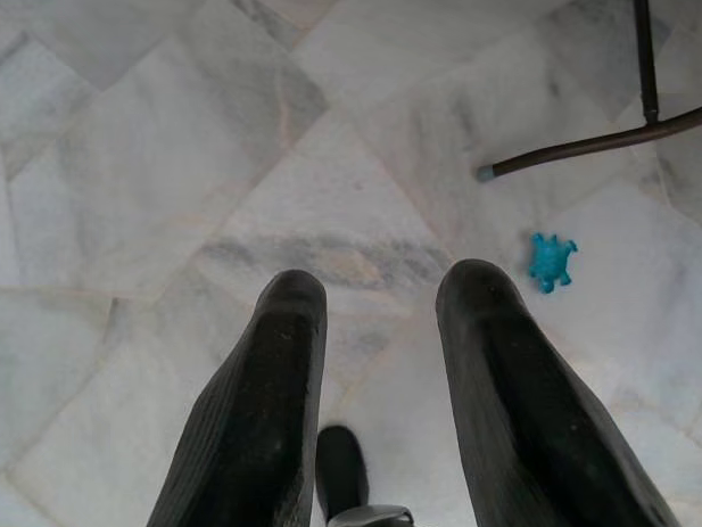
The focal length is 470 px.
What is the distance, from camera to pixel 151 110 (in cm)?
78.9

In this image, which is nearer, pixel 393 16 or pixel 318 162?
pixel 318 162

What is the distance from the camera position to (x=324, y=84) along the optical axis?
31.40 inches

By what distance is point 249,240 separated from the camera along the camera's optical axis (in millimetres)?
715

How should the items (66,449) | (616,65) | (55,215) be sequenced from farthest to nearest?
(616,65) > (55,215) > (66,449)

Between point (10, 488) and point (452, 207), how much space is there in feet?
2.471

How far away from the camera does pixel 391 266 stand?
2.311 feet

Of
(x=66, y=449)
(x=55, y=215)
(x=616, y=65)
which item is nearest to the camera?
(x=66, y=449)

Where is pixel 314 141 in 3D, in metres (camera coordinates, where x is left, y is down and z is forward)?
(0.059, -0.201, 0.762)

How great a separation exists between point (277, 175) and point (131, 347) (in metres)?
0.342

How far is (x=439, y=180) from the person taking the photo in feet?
2.442

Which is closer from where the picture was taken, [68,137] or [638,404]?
[638,404]

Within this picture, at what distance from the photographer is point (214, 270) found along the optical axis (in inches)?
27.70

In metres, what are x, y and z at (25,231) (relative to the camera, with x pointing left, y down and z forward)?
(0.515, -0.050, 0.722)

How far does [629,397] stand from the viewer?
2.186 ft

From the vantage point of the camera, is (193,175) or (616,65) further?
(616,65)

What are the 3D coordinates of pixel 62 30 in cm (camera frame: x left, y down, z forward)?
(54.2, -43.8, 85.9)

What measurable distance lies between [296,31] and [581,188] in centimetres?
56.9

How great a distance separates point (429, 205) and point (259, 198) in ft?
0.886

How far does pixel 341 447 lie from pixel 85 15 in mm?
907

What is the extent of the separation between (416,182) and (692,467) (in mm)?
574

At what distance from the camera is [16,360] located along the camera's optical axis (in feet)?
2.200

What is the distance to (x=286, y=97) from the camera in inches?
31.03
